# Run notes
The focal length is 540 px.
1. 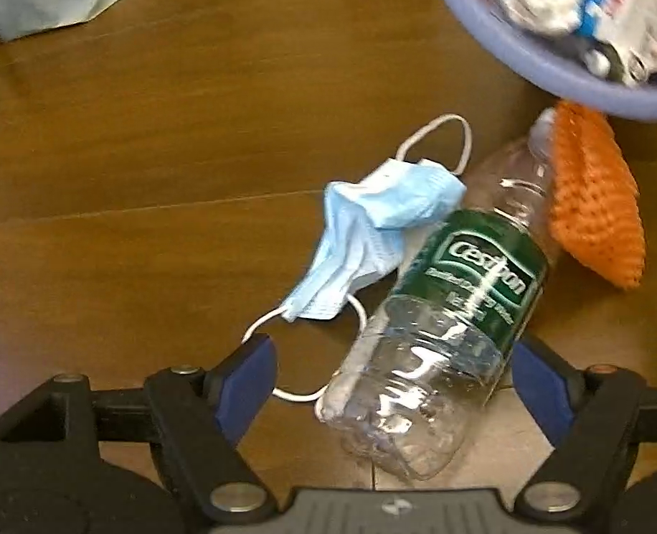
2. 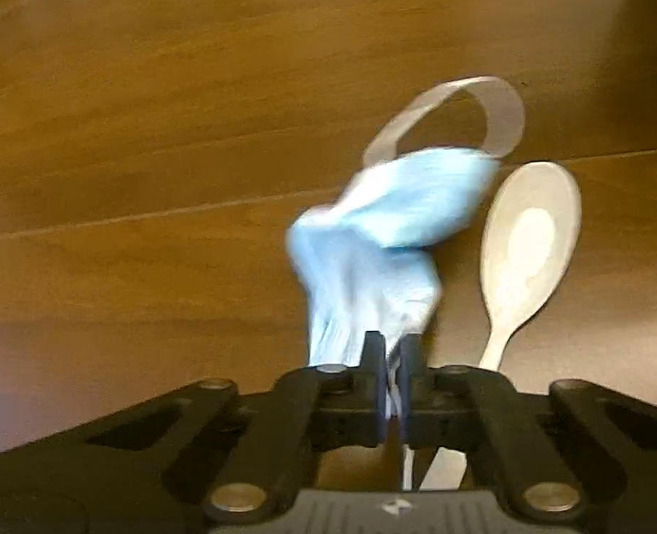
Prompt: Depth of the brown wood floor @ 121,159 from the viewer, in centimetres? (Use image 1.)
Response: Approximately 40.2 cm

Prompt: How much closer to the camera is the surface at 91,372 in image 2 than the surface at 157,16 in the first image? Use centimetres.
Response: 31.9 cm

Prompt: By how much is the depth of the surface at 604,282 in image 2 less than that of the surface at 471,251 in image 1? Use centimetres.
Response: 4.0 cm

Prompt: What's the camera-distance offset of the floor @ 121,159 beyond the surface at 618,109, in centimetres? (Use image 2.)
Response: Approximately 5.7 cm

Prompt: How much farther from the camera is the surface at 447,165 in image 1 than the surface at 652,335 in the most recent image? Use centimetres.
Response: 16.4 cm

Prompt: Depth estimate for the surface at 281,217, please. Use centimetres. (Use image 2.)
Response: Approximately 23.3 cm

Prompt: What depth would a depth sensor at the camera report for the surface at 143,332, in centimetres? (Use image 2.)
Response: Approximately 22.4 cm

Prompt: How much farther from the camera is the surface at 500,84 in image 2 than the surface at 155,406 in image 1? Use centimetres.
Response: 14.9 cm

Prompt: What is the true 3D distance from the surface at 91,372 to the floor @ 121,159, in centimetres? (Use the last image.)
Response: Approximately 11.7 cm

